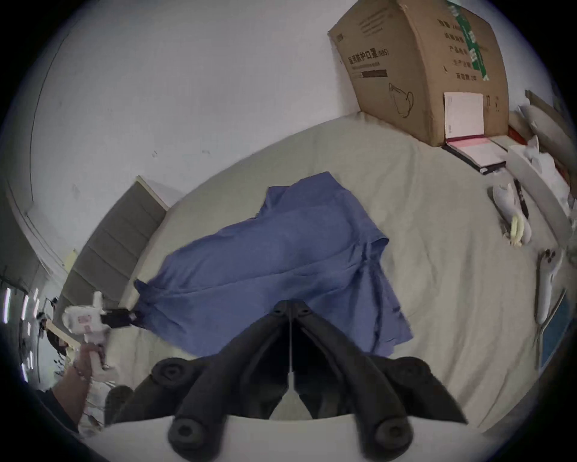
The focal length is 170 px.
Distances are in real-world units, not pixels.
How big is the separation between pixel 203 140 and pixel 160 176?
0.458 m

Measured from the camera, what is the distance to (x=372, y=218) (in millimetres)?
277

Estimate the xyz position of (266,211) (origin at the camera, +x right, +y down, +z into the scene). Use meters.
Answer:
(-0.053, -0.047, 0.406)

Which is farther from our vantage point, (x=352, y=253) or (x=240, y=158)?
(x=240, y=158)

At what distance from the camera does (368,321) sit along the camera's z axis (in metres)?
0.170

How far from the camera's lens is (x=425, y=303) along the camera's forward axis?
157 mm

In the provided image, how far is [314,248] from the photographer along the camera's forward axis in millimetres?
287

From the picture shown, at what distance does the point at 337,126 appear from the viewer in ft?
2.192

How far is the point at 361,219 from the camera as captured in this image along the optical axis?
0.894 feet

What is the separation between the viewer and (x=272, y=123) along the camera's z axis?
32.02 inches

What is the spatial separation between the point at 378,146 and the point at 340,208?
28.6 centimetres

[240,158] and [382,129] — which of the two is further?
[240,158]

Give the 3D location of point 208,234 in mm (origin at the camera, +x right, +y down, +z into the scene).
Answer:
(-250, 11, 495)

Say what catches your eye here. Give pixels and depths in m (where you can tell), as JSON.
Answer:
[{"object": "notebook", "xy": [475, 152]}, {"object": "blue short-sleeved shirt", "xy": [280, 266], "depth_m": 0.295}, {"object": "big cardboard box", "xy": [421, 71]}]

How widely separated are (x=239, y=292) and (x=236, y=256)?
92 millimetres

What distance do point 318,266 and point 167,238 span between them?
760 mm

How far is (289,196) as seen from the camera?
1.304 ft

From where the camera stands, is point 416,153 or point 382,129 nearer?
point 416,153
